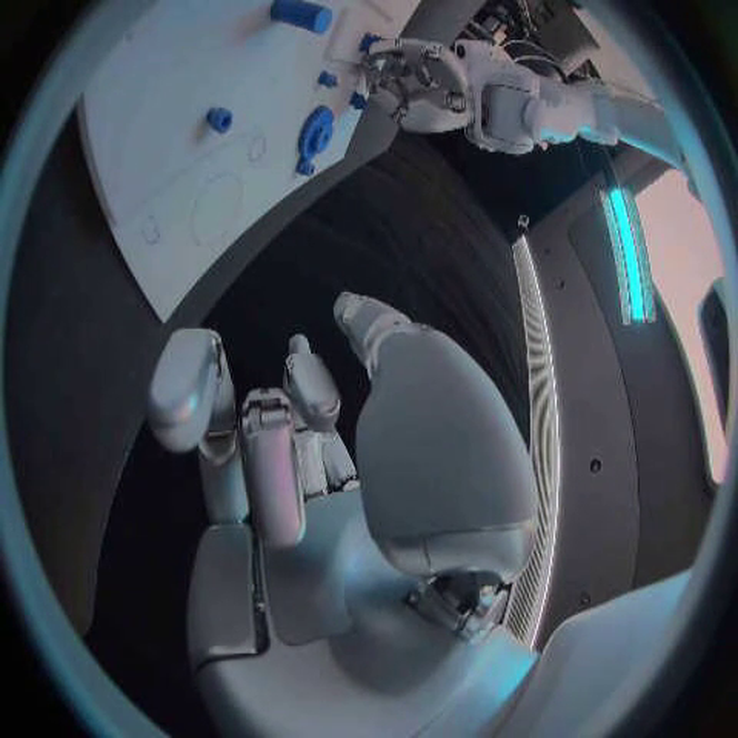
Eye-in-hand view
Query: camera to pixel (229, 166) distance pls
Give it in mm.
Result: 125
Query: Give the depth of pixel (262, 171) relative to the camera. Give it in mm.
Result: 169
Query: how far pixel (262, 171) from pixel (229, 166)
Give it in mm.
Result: 54
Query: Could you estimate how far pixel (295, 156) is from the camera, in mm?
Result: 202
